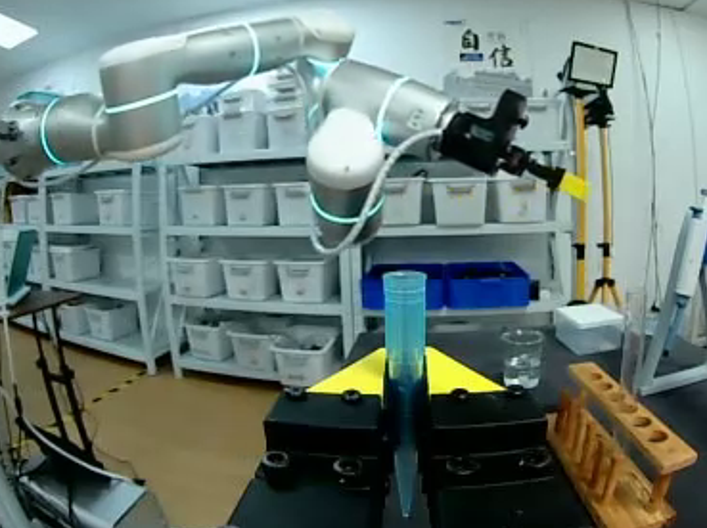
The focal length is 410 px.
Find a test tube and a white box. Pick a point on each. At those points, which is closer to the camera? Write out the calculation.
Test tube: at (403, 395), depth ≈ 10.0 cm
White box: at (458, 198), depth ≈ 195.1 cm
Compare the depths: 10.0 < 195.1
Closer to the camera: test tube
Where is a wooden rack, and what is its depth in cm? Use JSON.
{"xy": [598, 452], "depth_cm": 29.0}
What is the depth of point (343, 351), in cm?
218.2
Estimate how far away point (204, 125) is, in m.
2.12
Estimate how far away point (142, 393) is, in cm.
178.7
